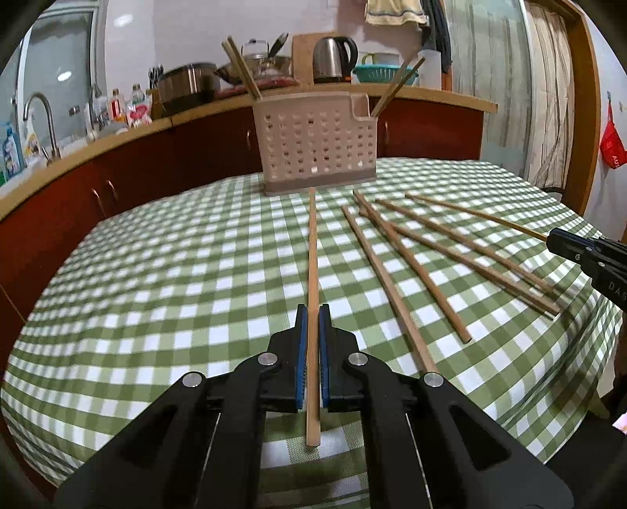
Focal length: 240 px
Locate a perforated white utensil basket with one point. [318, 144]
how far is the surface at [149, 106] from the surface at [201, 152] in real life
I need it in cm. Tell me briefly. It comes to 47.7cm.
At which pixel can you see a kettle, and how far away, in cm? [333, 59], 67.5cm
